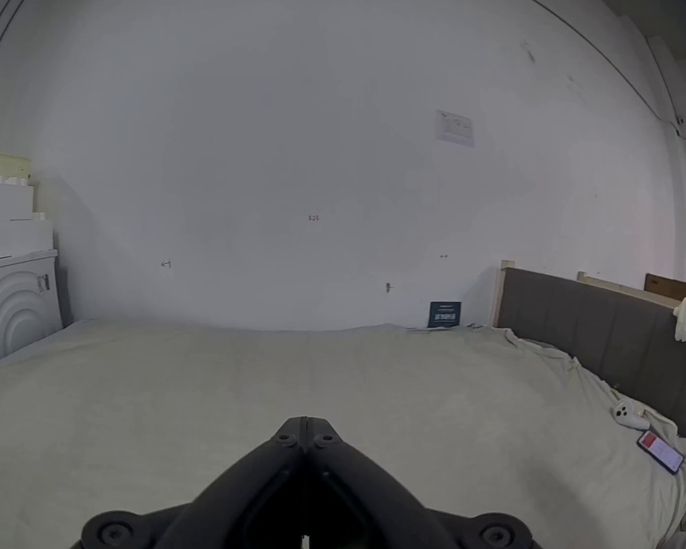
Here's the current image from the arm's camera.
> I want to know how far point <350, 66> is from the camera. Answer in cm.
approx. 108.1 centimetres
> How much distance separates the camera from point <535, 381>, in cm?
approx. 68.4 centimetres
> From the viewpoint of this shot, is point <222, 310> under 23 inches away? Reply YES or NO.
NO
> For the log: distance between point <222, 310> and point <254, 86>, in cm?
approx. 101.8 centimetres
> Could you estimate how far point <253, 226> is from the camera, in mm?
approx. 1105 millimetres
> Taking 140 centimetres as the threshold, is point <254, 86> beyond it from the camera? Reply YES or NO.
NO
